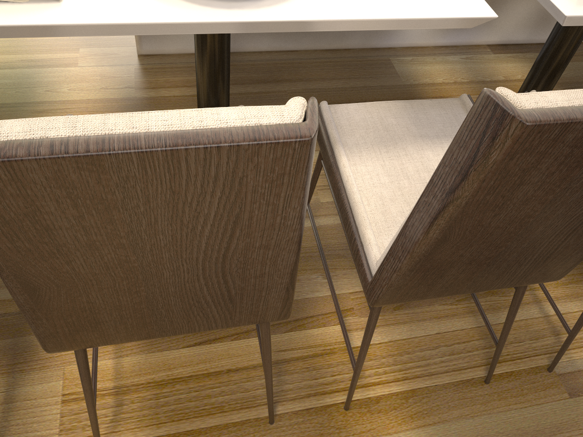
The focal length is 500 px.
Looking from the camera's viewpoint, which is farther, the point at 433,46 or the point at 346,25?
the point at 433,46

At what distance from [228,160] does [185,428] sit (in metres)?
0.88

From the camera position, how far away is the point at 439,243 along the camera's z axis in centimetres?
75

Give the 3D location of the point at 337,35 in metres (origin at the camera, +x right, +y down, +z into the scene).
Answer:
(0.20, -0.69, 2.16)

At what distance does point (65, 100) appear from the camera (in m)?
1.81

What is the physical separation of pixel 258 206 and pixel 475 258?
0.44m

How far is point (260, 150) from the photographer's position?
48 cm

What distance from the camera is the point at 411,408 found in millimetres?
1228

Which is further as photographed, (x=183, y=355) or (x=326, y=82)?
(x=326, y=82)

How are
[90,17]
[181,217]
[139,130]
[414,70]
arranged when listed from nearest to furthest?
[139,130] < [181,217] < [90,17] < [414,70]

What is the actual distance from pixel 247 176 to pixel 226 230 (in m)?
0.11

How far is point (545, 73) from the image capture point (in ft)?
5.66

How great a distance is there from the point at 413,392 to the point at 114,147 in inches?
42.1

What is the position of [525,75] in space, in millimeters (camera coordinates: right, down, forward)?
(1033, -536, 2224)

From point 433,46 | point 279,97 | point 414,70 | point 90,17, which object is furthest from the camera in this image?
point 433,46

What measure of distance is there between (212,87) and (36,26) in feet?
2.26

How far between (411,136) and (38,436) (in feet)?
3.47

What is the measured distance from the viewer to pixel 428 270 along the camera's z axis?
32.8 inches

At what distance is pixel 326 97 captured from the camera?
1.98 m

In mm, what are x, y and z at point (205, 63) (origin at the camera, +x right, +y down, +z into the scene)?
(-240, -375, 1411)

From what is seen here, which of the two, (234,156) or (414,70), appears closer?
(234,156)

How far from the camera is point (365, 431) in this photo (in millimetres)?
1181

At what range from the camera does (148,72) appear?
6.45 ft
